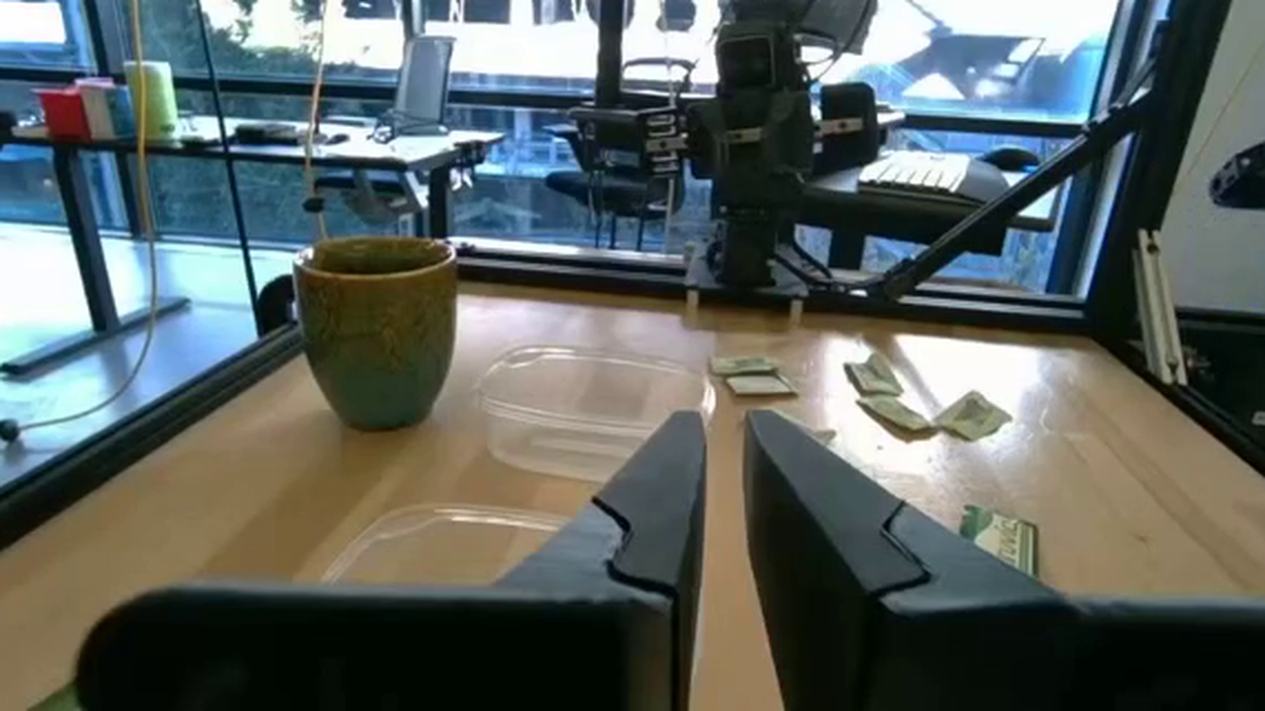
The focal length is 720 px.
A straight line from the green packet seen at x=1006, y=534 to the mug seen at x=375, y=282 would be 39.1 cm long.
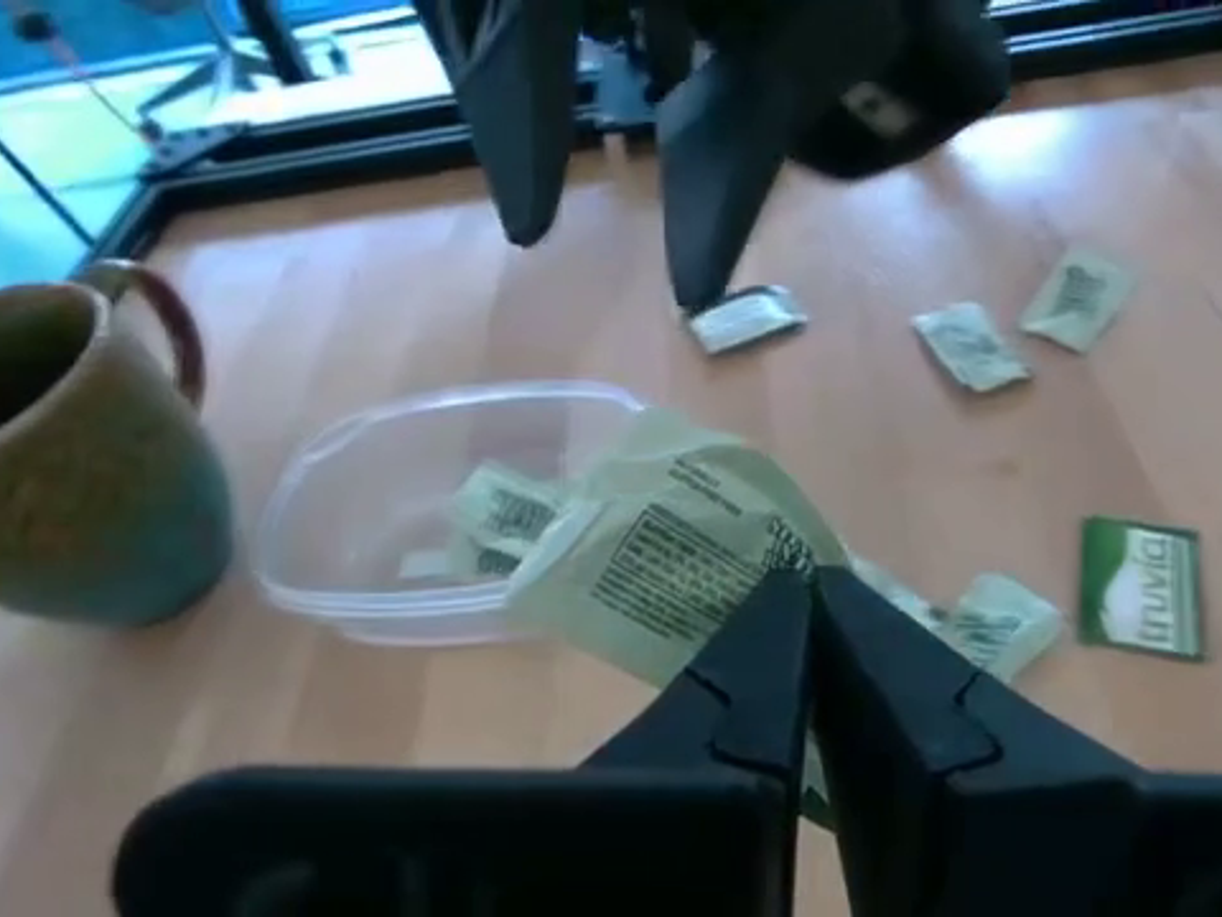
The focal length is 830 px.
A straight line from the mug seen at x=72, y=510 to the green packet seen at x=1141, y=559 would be 37.0 cm long.
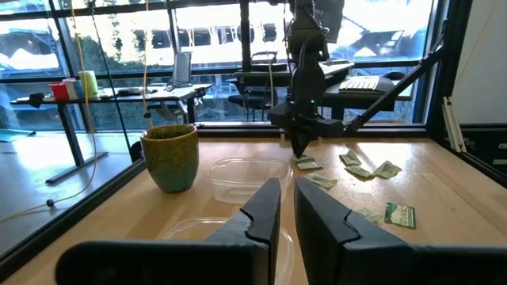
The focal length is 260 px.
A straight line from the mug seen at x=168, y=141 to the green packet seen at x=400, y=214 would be 38.6 cm long.
